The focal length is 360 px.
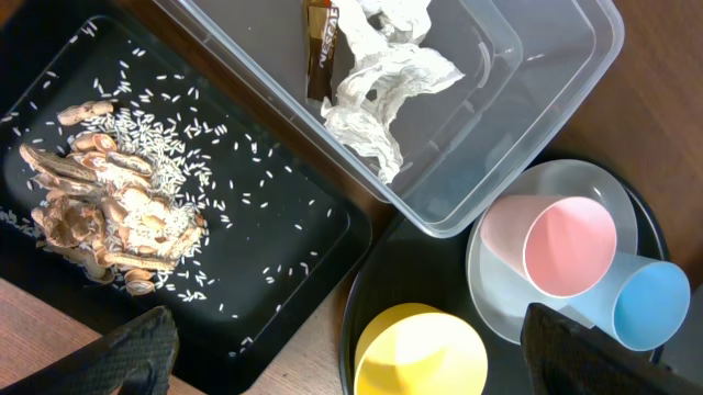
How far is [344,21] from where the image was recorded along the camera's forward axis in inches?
9.72

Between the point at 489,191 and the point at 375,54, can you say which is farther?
the point at 375,54

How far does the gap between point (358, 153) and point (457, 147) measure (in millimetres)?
93

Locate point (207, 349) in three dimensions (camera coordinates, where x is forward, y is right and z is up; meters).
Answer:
(0.305, -0.126, -0.130)

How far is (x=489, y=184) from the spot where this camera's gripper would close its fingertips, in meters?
0.168

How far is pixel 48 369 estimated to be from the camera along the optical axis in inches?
2.46

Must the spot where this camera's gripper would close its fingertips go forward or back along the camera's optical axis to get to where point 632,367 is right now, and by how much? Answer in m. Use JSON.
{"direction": "back", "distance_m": 0.033}

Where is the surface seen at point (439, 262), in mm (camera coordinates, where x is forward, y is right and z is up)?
(340, 82, -61)

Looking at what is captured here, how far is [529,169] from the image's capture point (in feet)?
1.094

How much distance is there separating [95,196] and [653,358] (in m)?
0.577

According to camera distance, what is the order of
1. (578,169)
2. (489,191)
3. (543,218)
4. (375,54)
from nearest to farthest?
(489,191) → (375,54) → (543,218) → (578,169)

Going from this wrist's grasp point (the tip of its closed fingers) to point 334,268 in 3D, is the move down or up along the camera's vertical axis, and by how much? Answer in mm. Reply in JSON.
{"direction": "down", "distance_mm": 27}

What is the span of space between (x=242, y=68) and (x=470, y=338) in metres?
0.294

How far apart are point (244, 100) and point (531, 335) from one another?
260 millimetres

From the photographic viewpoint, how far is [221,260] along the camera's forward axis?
29.8 centimetres

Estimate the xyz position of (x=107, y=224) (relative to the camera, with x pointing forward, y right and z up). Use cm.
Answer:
(27.1, -18.9, -2.0)

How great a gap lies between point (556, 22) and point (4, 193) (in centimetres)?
41.8

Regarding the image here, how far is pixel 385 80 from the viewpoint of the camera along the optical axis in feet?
0.941

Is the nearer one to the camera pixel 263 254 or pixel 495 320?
pixel 263 254

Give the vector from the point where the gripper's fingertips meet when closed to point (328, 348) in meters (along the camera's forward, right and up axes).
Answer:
(0.237, -0.022, -0.106)

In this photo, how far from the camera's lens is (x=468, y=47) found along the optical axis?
312 mm

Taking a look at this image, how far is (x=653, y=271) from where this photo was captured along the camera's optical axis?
298 mm

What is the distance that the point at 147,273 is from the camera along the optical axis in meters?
0.286

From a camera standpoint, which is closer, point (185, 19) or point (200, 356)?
point (185, 19)

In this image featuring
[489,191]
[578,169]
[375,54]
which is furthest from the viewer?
[578,169]

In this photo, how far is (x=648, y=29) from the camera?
355mm

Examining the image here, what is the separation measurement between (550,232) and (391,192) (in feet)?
0.484
